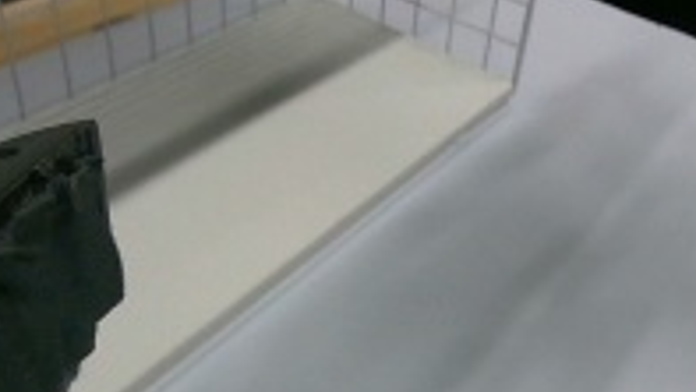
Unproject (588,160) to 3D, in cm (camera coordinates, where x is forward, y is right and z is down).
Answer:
(40.1, 12.9, -1.9)

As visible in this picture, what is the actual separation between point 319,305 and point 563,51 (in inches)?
10.51

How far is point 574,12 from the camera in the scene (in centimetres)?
53.0

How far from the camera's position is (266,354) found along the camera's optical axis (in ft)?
0.983

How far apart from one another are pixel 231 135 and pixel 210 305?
10.4 centimetres

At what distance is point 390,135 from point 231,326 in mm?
131

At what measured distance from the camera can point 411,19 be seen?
0.503 m

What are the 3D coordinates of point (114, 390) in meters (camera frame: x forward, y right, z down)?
(0.272, -0.078, 0.065)

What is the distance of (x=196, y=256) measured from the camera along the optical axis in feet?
1.045

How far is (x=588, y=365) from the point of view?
0.302m

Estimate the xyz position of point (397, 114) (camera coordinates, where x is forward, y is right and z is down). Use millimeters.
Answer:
(399, 26, -43)

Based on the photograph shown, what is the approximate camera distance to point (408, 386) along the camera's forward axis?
0.957 feet

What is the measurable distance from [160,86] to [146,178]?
73 mm

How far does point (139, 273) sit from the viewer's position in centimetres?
30.9

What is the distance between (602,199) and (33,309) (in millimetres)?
341

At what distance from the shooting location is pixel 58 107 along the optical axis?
38.7cm

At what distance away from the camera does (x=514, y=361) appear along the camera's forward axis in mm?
302

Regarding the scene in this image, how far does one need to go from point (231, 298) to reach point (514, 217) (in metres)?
0.141

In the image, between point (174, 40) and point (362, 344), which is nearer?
point (362, 344)

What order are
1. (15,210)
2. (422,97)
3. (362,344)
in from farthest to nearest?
1. (422,97)
2. (362,344)
3. (15,210)

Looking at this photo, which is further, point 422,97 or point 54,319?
point 422,97

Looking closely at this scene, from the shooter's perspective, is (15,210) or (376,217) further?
(376,217)

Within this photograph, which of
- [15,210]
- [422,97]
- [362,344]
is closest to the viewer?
[15,210]
